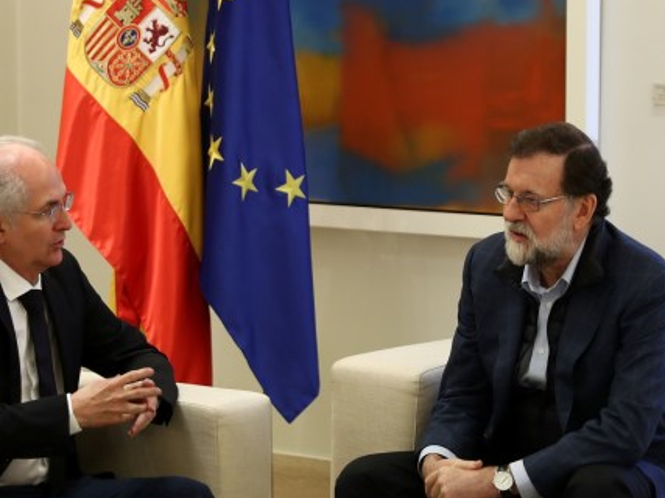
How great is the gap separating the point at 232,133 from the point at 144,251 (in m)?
0.42

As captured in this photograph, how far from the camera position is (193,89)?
4555 mm

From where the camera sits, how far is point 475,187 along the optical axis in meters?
4.90

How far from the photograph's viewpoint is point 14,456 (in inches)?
133

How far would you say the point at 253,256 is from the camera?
4464 millimetres

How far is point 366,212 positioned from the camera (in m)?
5.08

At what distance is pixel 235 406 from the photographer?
3.60m

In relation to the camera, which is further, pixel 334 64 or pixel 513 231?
pixel 334 64

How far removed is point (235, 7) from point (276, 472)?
1.65m

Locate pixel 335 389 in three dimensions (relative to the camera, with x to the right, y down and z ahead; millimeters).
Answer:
(7, 333, 3875)

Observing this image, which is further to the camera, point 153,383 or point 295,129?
point 295,129

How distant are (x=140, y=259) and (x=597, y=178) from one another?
4.99ft

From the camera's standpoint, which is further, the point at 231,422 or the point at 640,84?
the point at 640,84

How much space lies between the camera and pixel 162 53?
451cm

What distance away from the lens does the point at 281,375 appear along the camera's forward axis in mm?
4507

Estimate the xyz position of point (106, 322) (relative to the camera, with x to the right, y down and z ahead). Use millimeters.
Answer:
(-520, 170, 3781)

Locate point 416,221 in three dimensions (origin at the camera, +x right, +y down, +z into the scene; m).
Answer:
(0.26, -0.08, 4.99)

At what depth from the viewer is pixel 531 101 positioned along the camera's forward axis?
4.77 m

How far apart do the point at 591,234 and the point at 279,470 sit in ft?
6.88

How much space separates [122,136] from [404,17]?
997 millimetres

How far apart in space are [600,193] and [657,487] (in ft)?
2.10
